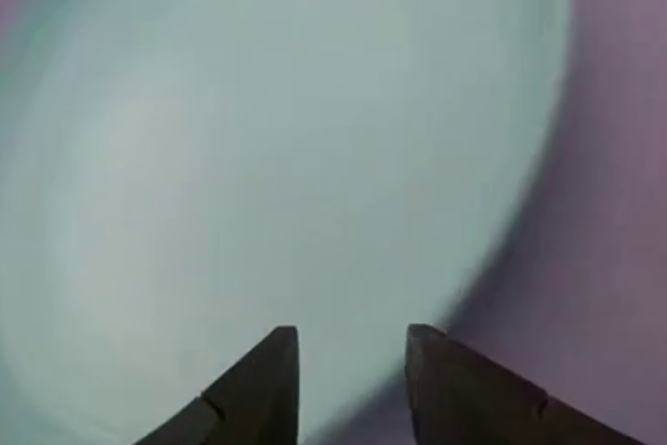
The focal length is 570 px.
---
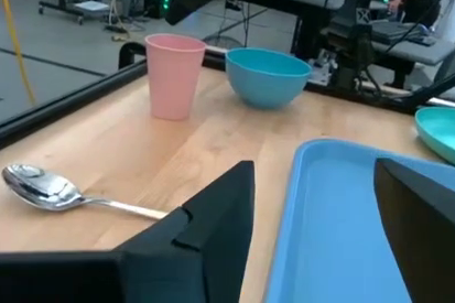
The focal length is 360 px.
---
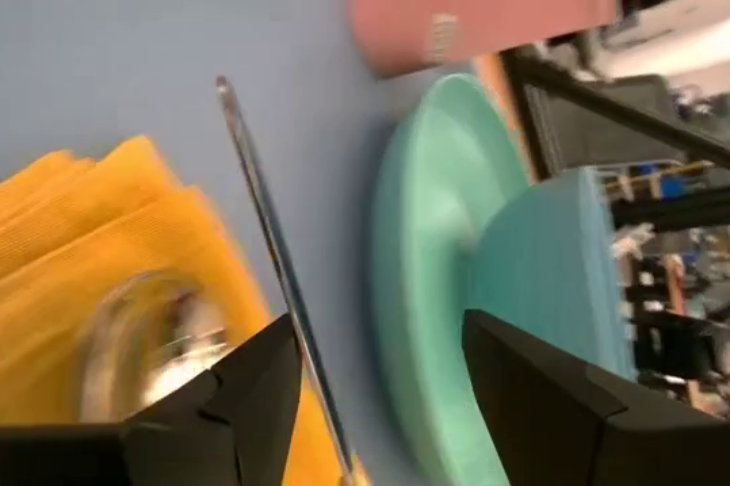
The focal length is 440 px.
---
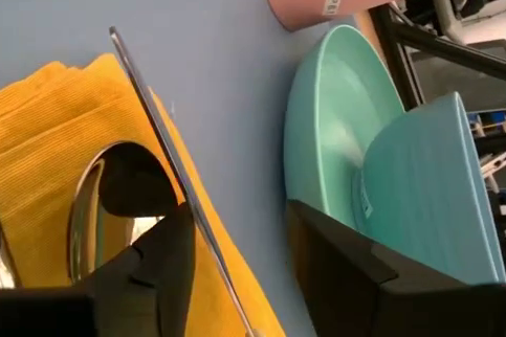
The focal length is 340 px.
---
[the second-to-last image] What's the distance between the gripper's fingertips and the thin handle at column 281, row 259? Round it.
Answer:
The thin handle at column 281, row 259 is located 6 centimeters from the end effector's fingertips.
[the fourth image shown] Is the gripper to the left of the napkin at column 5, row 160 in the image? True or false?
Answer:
false
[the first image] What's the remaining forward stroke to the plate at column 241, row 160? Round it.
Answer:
Along where the gripper points, the separation between its tips and the plate at column 241, row 160 is 10 centimeters.
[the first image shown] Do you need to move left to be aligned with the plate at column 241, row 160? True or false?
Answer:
true
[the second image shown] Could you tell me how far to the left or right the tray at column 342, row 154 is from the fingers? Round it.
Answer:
The left/right gap between the gripper fingers and the tray at column 342, row 154 measures 8 centimeters right.
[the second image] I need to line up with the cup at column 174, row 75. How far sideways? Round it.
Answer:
The horizontal offset in the image from the tool tip to the cup at column 174, row 75 is 15 centimeters left.
